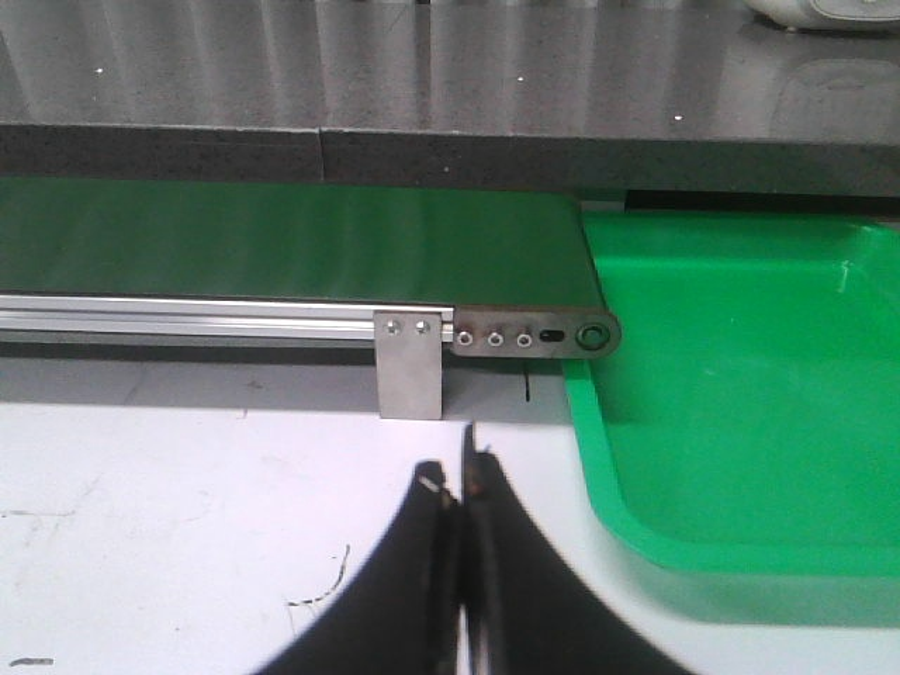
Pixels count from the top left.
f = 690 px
Q: If I flick the flat green conveyor belt at (x=283, y=239) sideways toward whichever left-or-right border of the image is closest, does it go right or left?
A: Left.
Q: If this photo were flipped horizontally, would the flat green conveyor belt at (x=283, y=239) appear on the left or right side of the gripper?
A: Right.
